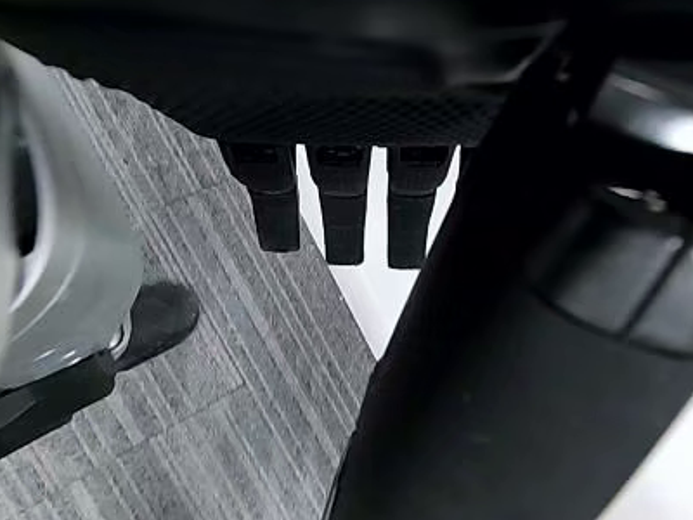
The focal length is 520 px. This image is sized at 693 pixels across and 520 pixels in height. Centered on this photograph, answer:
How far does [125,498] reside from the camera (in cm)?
53.5

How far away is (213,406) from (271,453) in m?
0.084

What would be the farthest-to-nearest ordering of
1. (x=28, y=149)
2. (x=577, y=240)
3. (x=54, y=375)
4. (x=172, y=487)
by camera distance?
(x=172, y=487) > (x=54, y=375) > (x=28, y=149) > (x=577, y=240)

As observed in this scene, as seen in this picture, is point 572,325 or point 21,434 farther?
point 21,434

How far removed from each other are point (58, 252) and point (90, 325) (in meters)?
0.073

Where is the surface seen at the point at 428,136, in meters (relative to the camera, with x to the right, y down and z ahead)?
(0.014, -0.020, 0.084)

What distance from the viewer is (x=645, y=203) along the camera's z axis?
0.122ft

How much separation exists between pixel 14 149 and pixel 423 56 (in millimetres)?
85

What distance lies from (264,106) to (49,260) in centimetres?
7.7

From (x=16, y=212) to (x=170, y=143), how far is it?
0.535m

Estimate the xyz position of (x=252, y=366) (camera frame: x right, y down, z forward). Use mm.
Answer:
(-106, 122, 591)

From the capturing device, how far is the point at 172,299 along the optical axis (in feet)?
1.888

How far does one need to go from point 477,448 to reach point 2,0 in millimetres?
62

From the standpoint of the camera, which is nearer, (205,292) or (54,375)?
(54,375)

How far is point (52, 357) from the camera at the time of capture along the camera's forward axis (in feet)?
0.634

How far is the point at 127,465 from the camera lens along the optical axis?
0.540 meters

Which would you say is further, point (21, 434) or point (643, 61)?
point (21, 434)

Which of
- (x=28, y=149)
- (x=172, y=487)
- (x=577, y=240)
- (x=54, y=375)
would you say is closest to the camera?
(x=577, y=240)

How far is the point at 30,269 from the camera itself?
4.56 inches

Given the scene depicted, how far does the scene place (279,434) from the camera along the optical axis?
58.7 centimetres

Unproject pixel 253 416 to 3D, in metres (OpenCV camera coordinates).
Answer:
(-0.104, 0.178, 0.581)

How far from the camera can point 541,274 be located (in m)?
0.039

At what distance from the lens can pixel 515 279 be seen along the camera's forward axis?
0.040m
